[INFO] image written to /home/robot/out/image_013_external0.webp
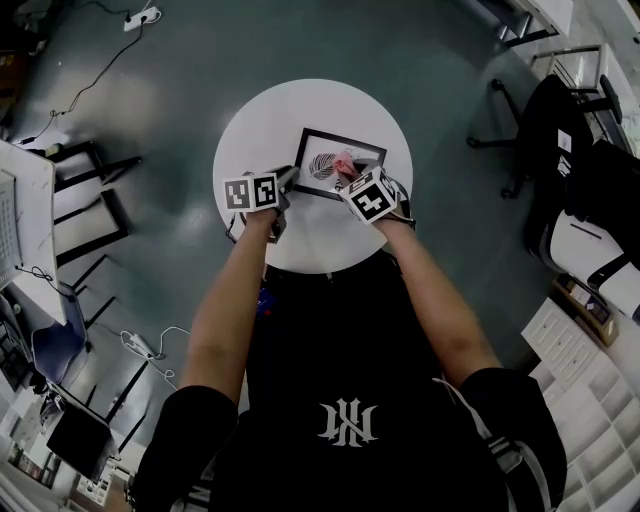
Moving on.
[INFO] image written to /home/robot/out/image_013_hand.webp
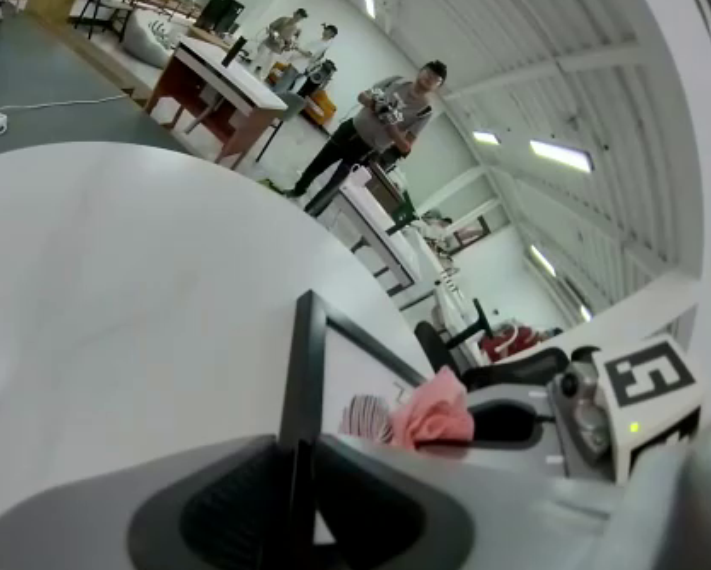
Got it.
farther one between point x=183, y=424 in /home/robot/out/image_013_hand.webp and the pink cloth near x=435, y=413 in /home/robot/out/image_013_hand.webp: The pink cloth near x=435, y=413 in /home/robot/out/image_013_hand.webp
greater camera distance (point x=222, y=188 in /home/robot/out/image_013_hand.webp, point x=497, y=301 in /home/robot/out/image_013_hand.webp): Point x=497, y=301 in /home/robot/out/image_013_hand.webp
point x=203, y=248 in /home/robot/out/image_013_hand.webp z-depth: 0.4 ft
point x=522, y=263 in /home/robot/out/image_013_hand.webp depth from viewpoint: 20.1 ft
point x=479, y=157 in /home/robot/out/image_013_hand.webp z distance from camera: 19.5 ft
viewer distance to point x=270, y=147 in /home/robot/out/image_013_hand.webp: 9.4 ft
